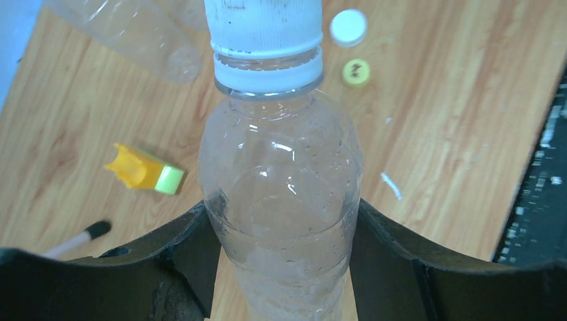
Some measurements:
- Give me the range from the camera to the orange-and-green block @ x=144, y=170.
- Roughly 31.8 centimeters.
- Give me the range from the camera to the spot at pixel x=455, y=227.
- Roughly 28.9 centimeters.
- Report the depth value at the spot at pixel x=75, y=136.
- Roughly 41.7 centimeters.
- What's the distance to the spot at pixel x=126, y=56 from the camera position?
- Roughly 29.9 centimeters.
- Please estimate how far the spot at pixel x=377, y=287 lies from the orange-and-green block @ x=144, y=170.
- Roughly 29.4 centimeters.
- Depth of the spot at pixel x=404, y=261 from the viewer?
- Roughly 7.6 centimeters.
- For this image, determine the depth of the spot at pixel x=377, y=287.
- Roughly 9.6 centimeters.
